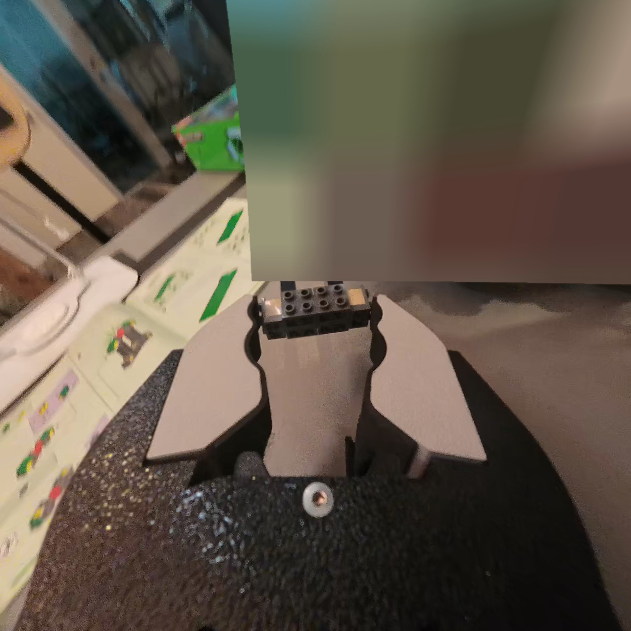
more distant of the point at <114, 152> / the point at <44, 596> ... point at <114, 152>
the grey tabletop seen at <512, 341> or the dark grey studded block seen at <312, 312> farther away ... grey tabletop
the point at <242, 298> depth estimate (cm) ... 12
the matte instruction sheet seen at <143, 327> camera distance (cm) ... 26
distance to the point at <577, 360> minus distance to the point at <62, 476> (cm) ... -6
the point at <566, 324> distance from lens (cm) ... 15
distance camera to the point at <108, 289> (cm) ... 35
